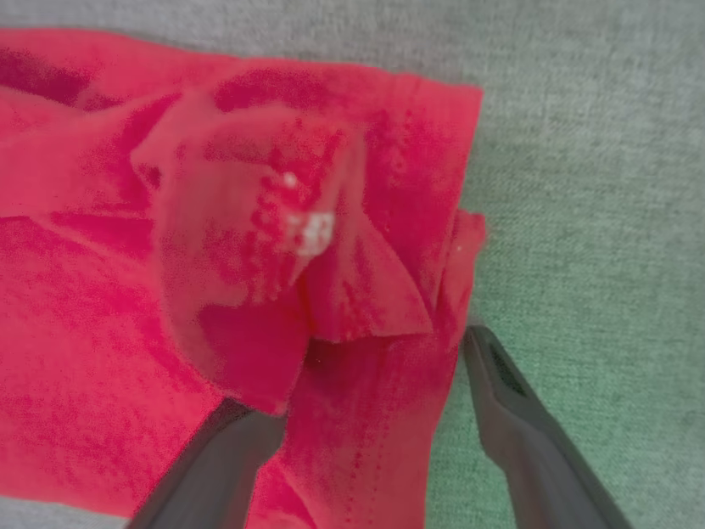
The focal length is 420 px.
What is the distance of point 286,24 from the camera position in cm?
9.1

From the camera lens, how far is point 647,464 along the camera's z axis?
0.098 m

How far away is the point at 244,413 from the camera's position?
0.251ft

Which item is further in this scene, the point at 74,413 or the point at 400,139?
the point at 74,413

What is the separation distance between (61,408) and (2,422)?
0.76 inches

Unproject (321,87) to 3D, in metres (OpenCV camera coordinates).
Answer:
(-0.006, -0.037, 0.088)

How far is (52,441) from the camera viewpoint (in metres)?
0.115

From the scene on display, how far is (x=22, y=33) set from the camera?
3.81 inches

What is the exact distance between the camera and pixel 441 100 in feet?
0.280

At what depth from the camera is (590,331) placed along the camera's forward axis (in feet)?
0.309

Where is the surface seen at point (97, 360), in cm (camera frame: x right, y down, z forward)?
(-6.5, 2.4, 10.9)

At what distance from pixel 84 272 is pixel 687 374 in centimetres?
14.6

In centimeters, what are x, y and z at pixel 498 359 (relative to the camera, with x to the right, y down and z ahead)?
(3.1, 2.0, 8.7)

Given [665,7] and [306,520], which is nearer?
[665,7]

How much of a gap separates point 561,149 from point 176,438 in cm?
11.6

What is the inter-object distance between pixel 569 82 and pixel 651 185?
1.14 inches

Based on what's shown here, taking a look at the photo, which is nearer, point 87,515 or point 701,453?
point 701,453

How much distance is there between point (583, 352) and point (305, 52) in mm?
93

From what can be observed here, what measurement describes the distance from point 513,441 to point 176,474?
0.056 meters

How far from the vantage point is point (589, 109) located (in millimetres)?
86

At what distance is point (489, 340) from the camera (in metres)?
0.092
